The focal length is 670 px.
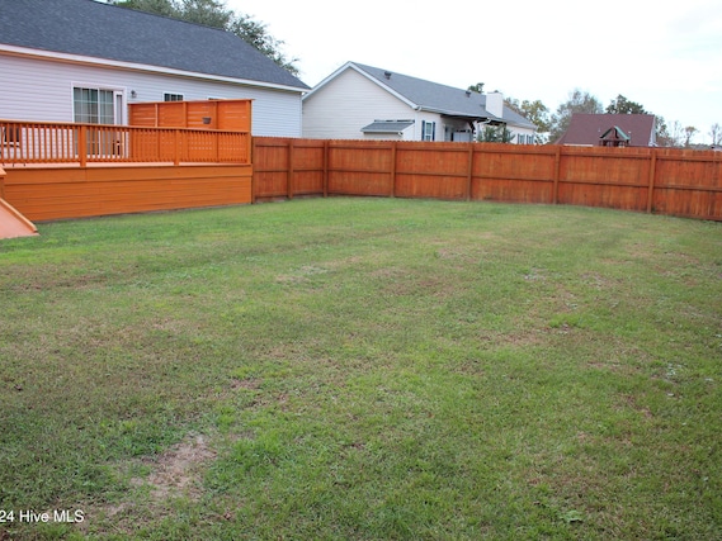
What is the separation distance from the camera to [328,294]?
22.0 ft

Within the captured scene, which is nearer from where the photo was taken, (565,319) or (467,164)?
(565,319)

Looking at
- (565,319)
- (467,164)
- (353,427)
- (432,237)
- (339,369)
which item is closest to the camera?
(353,427)

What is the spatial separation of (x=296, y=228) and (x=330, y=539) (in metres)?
8.83

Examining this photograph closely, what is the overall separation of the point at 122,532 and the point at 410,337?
3064 mm

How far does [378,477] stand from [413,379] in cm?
132

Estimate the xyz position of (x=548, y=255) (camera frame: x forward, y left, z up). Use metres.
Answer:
(9.50, -2.68, 0.22)

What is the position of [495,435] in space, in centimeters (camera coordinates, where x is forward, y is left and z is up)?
(371, -75, -92)

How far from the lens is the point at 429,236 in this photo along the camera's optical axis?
1097 centimetres

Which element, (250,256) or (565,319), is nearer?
(565,319)

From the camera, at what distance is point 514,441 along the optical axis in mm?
3636

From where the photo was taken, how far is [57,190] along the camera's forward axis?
11.7 m

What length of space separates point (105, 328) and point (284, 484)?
2828 mm

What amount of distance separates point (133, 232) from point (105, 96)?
9.01 meters

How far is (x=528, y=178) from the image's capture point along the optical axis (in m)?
18.1

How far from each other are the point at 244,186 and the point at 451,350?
11.8 meters

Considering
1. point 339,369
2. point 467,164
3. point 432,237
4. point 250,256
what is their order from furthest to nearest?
point 467,164 > point 432,237 > point 250,256 > point 339,369

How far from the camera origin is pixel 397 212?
48.2 feet

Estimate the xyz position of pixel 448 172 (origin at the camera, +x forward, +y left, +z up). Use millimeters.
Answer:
(18813, -2470, 2754)

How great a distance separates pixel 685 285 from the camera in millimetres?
7862

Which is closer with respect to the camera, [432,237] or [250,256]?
[250,256]

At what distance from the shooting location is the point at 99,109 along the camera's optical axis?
58.2 ft

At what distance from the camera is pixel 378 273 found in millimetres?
7845
